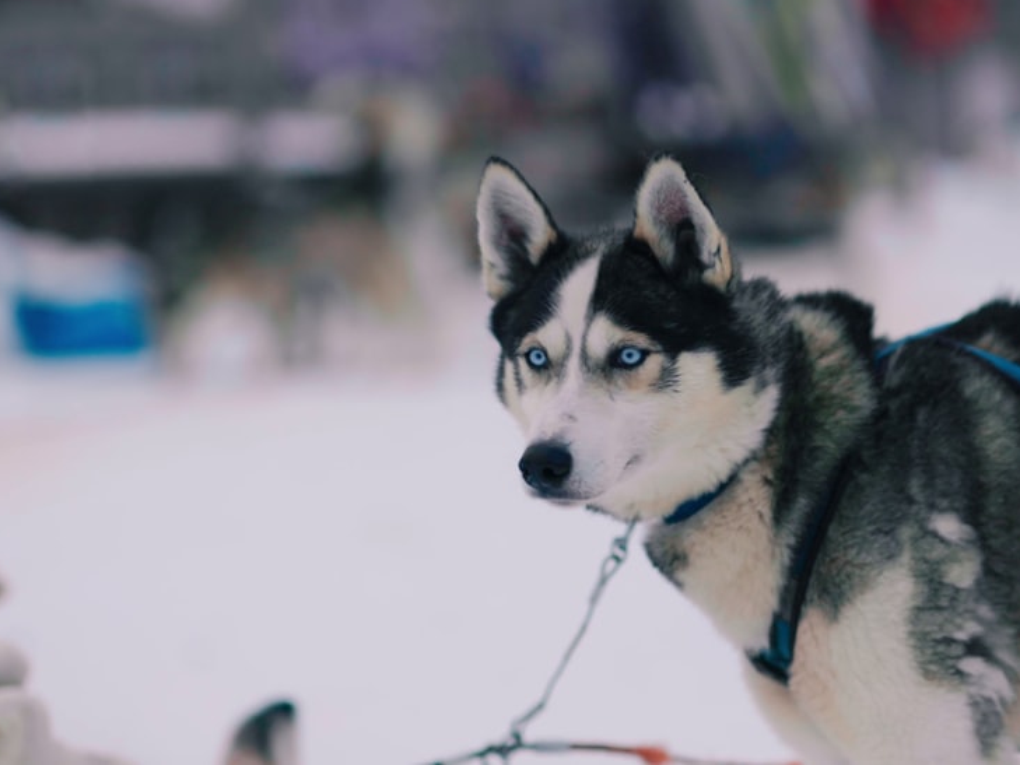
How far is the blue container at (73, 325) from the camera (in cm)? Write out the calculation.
Endpoints: (17, 325), (148, 325)
True size: about 30.1 cm
Size in pixels = 148 - 17 = 131 px
Focal length: about 4700 px
Depth = focal length * true size / size in pixels = 4700 * 30.1 / 131 = 1079.9 cm
